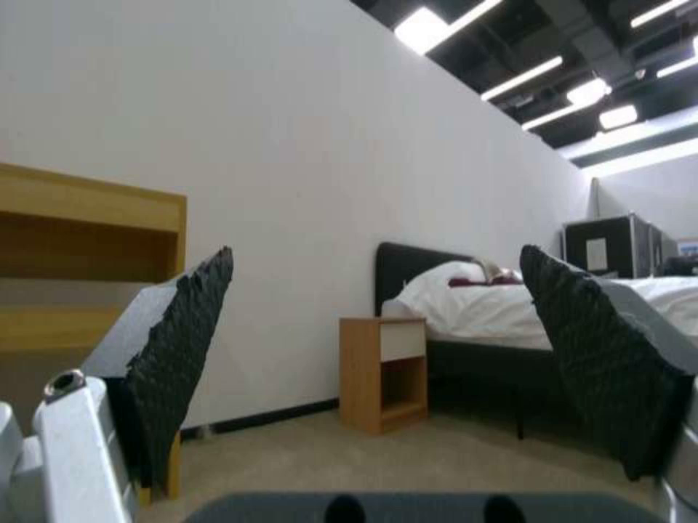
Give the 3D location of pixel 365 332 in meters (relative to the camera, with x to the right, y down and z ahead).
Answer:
(0.080, 0.272, 1.789)

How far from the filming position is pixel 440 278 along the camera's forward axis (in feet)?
7.04

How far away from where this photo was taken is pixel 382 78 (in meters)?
2.50

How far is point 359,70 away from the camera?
237.8 cm

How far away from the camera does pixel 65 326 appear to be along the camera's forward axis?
3.235ft

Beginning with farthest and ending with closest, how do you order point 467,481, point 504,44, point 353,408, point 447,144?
point 504,44, point 447,144, point 353,408, point 467,481

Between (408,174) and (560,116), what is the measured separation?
4.76 metres

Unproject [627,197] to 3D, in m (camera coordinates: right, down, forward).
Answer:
(3.579, -0.606, 4.516)

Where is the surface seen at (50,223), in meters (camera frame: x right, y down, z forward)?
(-0.967, -0.090, 1.134)

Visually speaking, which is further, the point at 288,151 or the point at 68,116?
the point at 288,151

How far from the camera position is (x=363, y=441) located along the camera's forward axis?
163.6 centimetres

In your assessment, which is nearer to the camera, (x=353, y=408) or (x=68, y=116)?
(x=68, y=116)

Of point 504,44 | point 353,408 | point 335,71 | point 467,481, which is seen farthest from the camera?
point 504,44

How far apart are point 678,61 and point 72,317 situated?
675.4cm

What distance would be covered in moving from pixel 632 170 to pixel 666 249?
2.722ft

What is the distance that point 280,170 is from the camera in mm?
1989

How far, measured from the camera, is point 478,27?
484.1 centimetres

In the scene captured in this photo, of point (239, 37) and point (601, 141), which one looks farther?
point (601, 141)

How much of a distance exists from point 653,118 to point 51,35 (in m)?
7.22

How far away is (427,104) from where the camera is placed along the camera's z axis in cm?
278.8

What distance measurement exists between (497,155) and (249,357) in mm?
2718

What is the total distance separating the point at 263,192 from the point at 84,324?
1047mm

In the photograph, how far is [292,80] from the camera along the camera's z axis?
2.06 m
